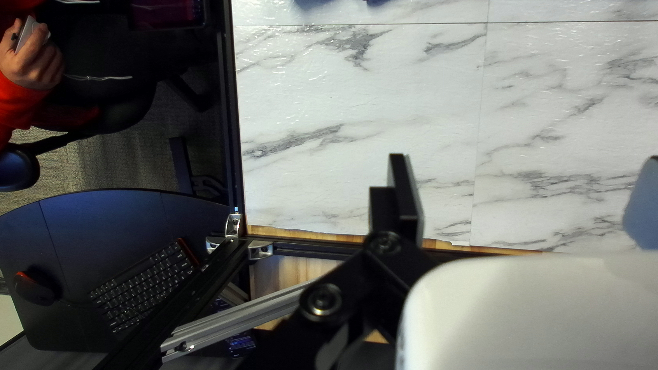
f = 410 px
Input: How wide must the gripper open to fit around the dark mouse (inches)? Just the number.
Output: 2.6
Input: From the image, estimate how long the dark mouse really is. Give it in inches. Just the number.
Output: 4.0
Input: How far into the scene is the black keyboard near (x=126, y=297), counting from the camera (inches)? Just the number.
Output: 34.7
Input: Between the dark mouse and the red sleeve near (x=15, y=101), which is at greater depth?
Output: dark mouse
